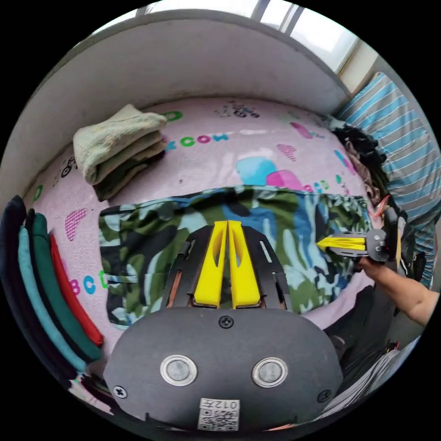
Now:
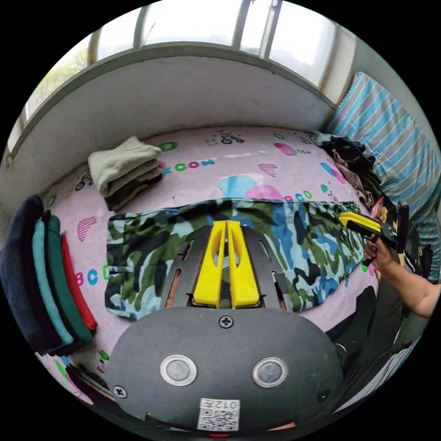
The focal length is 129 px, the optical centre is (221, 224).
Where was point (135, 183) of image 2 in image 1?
[131, 163]
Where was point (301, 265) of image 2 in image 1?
[319, 264]
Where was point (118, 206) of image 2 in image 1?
[111, 194]
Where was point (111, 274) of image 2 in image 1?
[110, 283]
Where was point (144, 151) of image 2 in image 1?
[143, 121]
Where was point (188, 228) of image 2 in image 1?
[200, 220]
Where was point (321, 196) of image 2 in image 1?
[336, 187]
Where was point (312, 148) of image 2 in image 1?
[326, 133]
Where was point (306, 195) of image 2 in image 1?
[323, 185]
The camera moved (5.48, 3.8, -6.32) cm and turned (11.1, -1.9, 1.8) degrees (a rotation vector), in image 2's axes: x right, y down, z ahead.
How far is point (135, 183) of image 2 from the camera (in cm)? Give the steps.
Same point in image 1: (131, 163)
Lens distortion: too large to triangulate
Depth ≈ 33.6 cm
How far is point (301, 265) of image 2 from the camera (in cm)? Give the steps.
Same point in image 1: (319, 264)
Lens distortion: too large to triangulate
Depth ≈ 30.7 cm
